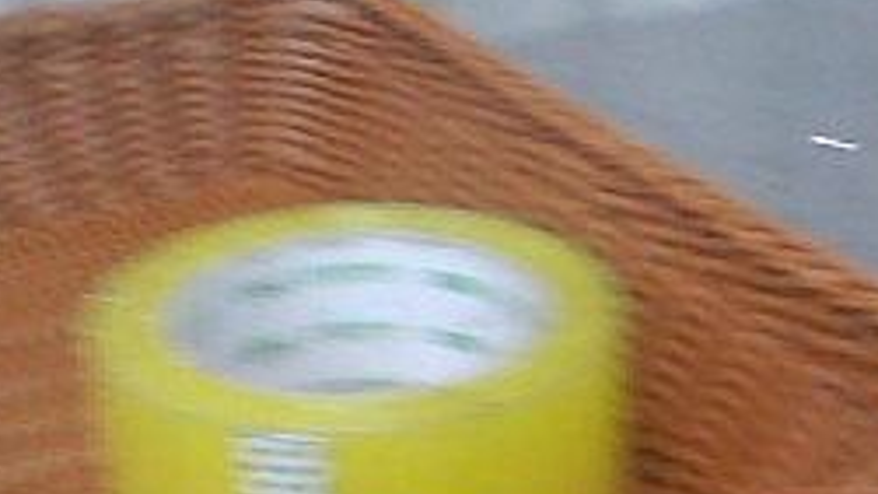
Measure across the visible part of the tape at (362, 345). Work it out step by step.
Physical size ≈ 10.4 cm
Opposite edges: (104, 460), (623, 379)
Apparent size = √((623 - 104)² + (460 - 379)²) = 525 px
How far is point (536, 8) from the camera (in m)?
0.721
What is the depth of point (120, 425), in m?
0.337
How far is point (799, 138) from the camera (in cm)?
61.9
